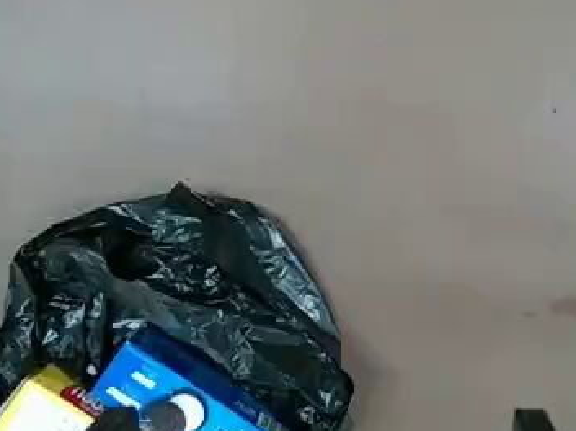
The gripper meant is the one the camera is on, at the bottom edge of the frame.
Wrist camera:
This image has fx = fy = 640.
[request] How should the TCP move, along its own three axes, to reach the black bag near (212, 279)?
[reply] 11.8 cm to the left; 4.7 cm down; 34.7 cm forward
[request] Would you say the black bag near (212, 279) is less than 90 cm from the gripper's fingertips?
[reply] yep
